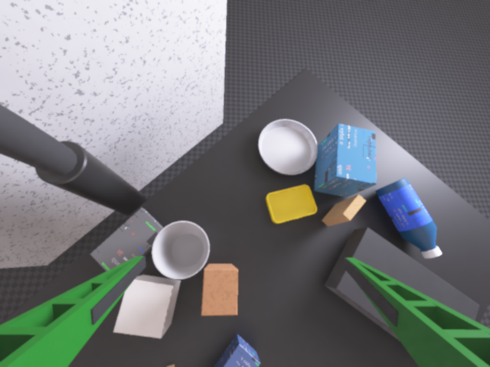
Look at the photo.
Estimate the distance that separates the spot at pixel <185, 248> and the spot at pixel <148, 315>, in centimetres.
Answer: ~12.2 centimetres
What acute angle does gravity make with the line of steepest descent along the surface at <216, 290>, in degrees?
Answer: ~90°
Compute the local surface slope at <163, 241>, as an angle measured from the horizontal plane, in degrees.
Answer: ~81°
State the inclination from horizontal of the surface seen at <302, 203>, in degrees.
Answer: ~0°
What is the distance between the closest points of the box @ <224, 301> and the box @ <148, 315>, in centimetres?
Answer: ~4.9 centimetres
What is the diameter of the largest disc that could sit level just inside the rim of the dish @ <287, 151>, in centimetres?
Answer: ~12.7 centimetres
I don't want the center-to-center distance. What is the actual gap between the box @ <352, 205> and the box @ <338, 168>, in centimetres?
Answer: ~1.9 centimetres
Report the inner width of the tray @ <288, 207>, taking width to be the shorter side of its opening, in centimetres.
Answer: ~5.7 centimetres
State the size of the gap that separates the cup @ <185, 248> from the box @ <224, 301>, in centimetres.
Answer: ~0.5 centimetres
